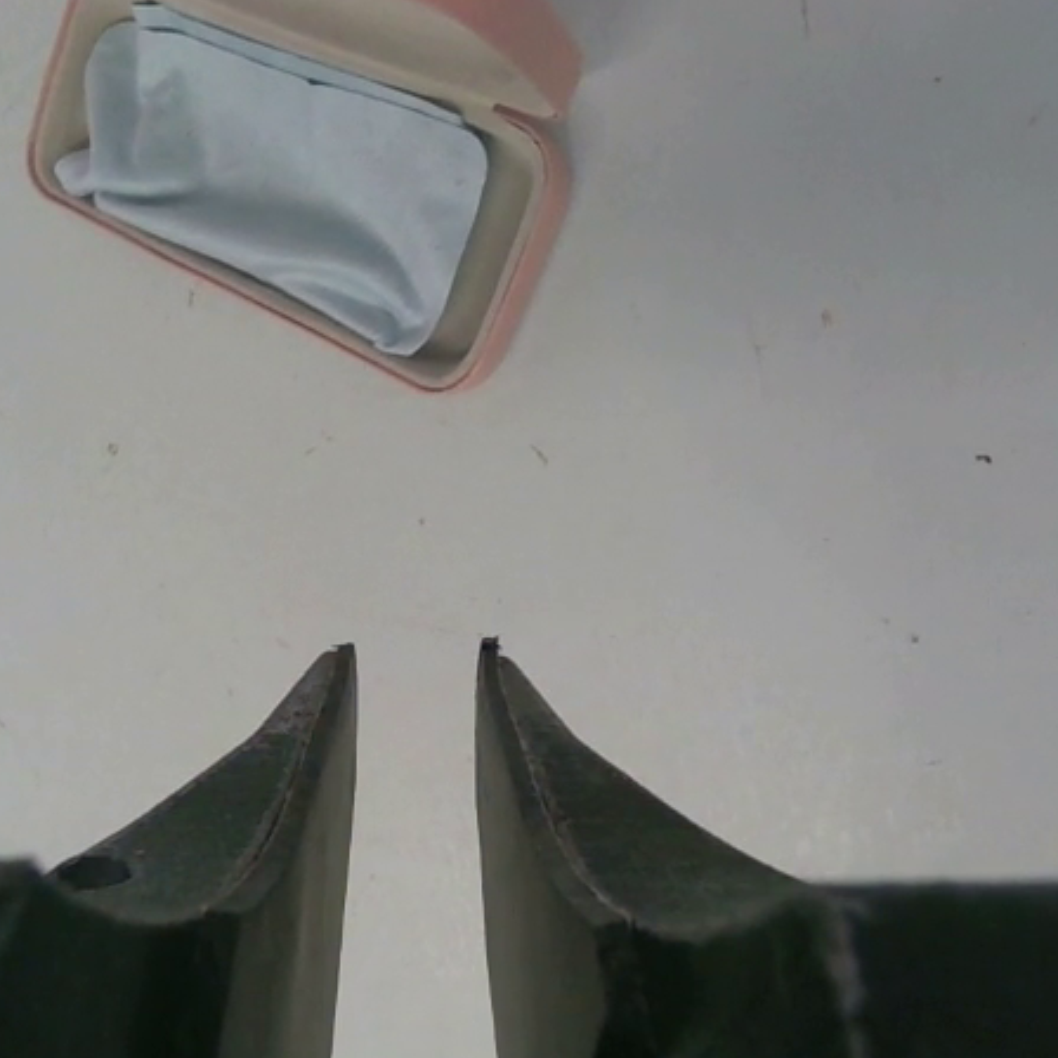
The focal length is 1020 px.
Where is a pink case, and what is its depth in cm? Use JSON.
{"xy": [475, 50], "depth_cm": 21.6}
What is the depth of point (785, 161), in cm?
23.2
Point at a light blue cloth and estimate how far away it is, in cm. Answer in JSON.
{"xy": [279, 164], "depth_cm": 28.0}
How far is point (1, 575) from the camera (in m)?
0.36
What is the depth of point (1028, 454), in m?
0.22
